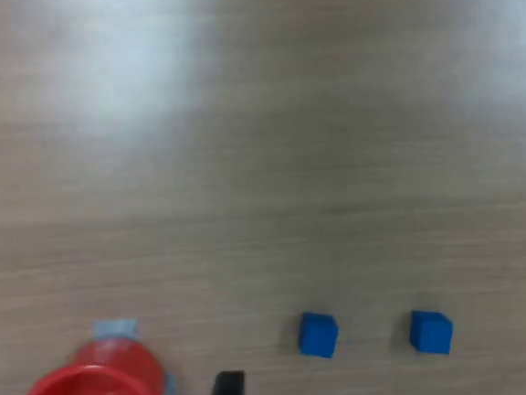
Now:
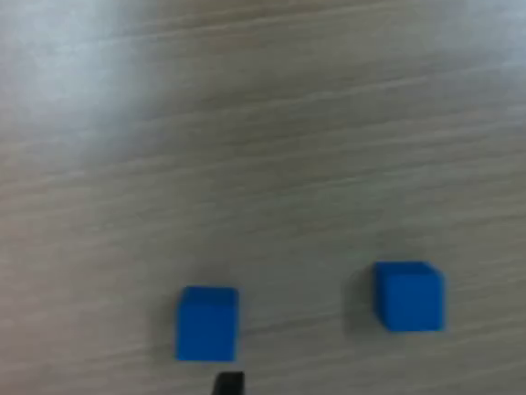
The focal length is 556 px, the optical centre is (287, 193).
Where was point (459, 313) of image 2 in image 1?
[457, 344]
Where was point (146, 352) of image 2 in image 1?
[276, 347]
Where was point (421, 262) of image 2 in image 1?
[439, 313]
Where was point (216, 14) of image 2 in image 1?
[342, 161]
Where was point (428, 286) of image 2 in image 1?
[444, 328]
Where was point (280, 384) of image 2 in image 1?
[349, 374]
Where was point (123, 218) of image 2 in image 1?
[274, 269]
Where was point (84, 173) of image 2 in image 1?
[257, 241]
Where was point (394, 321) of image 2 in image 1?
[423, 345]
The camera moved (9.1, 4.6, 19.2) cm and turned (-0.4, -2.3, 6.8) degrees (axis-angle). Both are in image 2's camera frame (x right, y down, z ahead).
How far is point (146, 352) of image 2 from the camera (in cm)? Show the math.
In image 1: (276, 347)
Lens distortion: small
Without the rotation = (276, 347) rotated by (0.4, 2.3, -6.8) degrees = (316, 342)
Disparity in x = 316 - 146 = 170 px
Pixels from centre = 316 - 287 = 29 px
Depth = (focal length * move right - pixels from centre * move ahead) / disparity = (556 * 9.1 - 29 * 19.2) / 170 = (5059.6 - 556.8) / 170 = 4502.8 / 170 = 26.5 cm
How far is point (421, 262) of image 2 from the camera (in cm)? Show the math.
In image 1: (439, 313)
Lens distortion: small
Without the rotation = (439, 313) rotated by (0.4, 2.3, -6.8) degrees = (476, 290)
Disparity in x = 476 - 421 = 55 px
Pixels from centre = 476 - 287 = 189 px
Depth = (focal length * move right - pixels from centre * move ahead) / disparity = (556 * 9.1 - 189 * 19.2) / 55 = (5059.6 - 3628.8) / 55 = 1430.8 / 55 = 26.0 cm
